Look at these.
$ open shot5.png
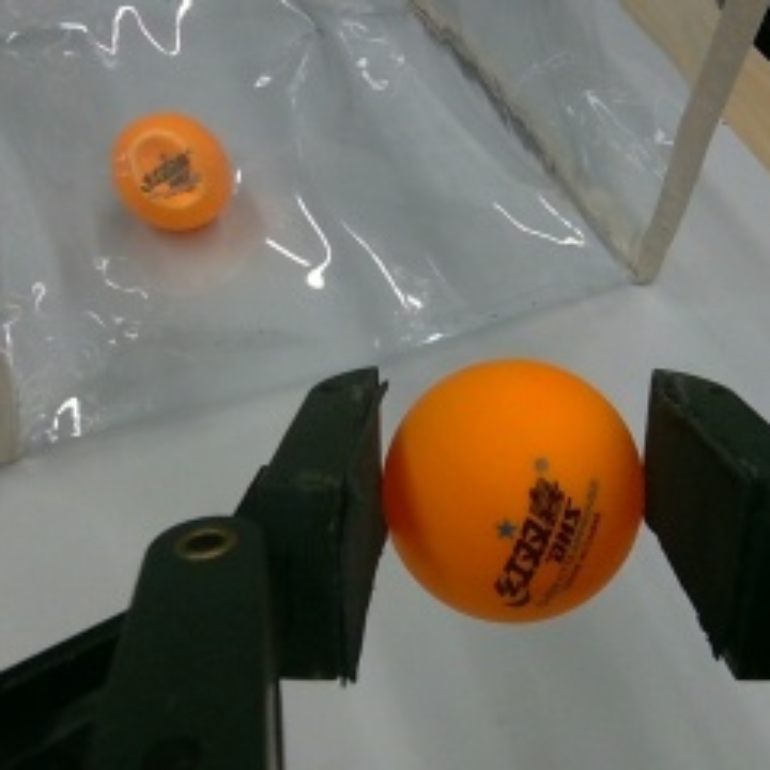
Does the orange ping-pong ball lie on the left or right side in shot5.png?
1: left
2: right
1
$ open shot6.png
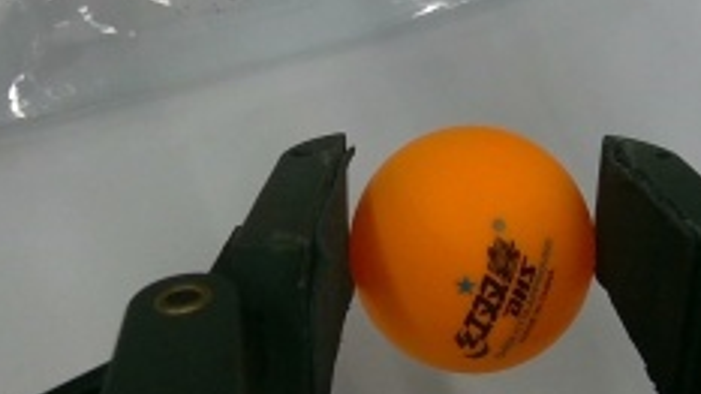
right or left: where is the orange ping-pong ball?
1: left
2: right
2
